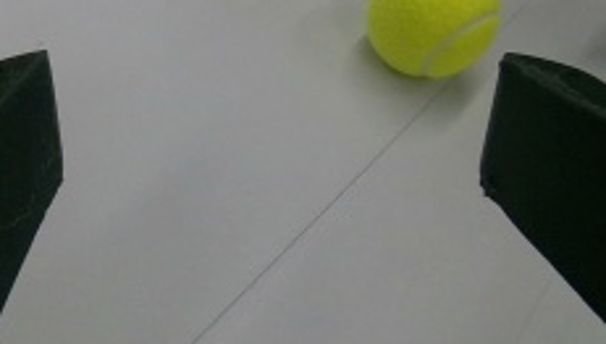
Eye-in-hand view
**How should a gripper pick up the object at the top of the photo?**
Close evenly around its middle

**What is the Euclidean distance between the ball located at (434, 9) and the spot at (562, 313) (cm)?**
It comes to 14.5 centimetres.

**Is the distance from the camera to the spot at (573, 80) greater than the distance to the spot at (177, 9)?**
No

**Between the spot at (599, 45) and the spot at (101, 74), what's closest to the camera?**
The nearer one is the spot at (101, 74).

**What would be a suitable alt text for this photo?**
A yellow tennis ball rests on a pale surface marked by a thin diagonal line, with two dark gripper fingers at the sides.

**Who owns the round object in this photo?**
The photo doesn't show who owns it, so I can't tell.

